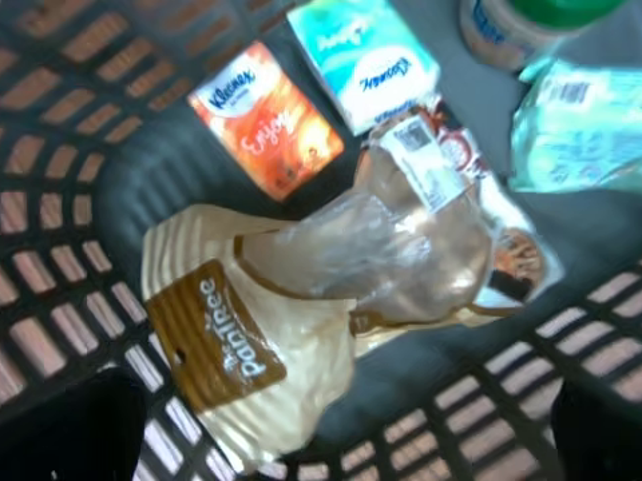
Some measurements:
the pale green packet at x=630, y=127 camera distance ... 9.1 inches.
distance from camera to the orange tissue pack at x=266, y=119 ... 9.5 inches.
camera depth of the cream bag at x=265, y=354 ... 8.4 inches.
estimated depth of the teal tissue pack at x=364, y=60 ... 9.1 inches.
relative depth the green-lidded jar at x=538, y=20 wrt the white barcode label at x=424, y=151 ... -1.4 inches.
